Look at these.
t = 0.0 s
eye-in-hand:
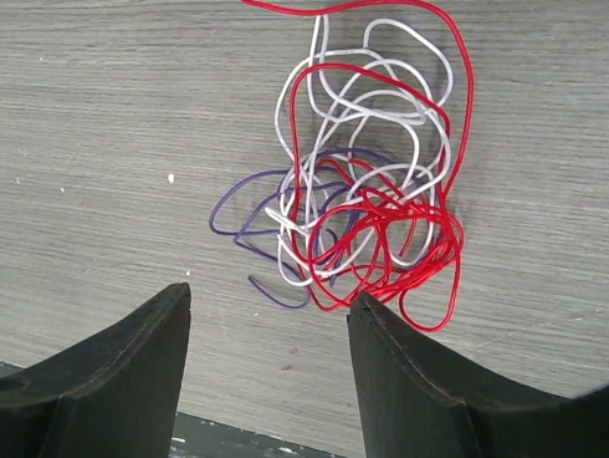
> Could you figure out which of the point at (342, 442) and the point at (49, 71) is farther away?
That would be the point at (342, 442).
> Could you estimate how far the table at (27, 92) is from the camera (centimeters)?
The table at (27, 92) sits about 27.2 centimetres away.
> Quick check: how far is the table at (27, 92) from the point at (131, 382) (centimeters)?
Best guess: 24.9 centimetres.
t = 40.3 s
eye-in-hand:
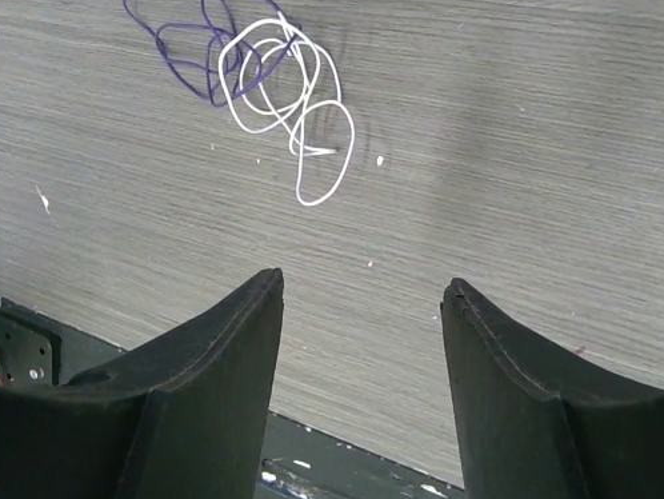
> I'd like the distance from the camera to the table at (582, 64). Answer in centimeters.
I'd estimate 23.9 centimetres.
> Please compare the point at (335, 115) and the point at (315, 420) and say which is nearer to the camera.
The point at (335, 115) is closest.
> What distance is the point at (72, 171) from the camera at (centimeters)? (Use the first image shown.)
Looks like 28.9 centimetres.
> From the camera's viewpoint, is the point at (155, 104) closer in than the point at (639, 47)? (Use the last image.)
No
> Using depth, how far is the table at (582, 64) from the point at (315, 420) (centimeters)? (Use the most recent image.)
They're about 27.3 centimetres apart.
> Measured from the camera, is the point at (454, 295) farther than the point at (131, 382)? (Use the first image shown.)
Yes
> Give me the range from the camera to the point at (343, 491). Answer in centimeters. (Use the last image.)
I'd estimate 36.8 centimetres.
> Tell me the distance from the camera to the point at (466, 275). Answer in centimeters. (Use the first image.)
It's about 25.1 centimetres away.
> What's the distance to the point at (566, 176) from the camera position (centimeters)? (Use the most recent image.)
25.5 centimetres from the camera.
